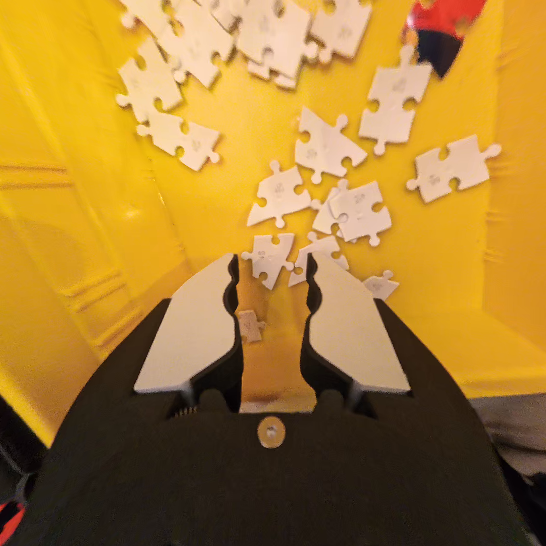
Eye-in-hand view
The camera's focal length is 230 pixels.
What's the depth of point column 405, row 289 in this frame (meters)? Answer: 0.149
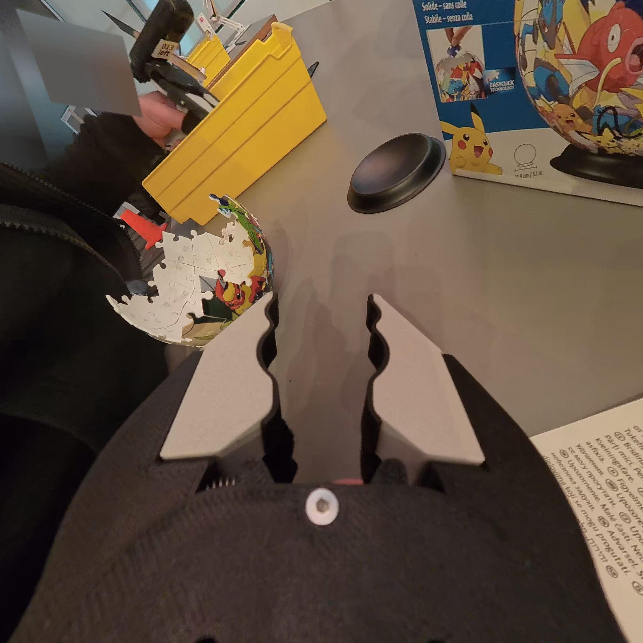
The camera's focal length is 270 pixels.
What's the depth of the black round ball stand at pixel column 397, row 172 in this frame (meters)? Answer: 0.230
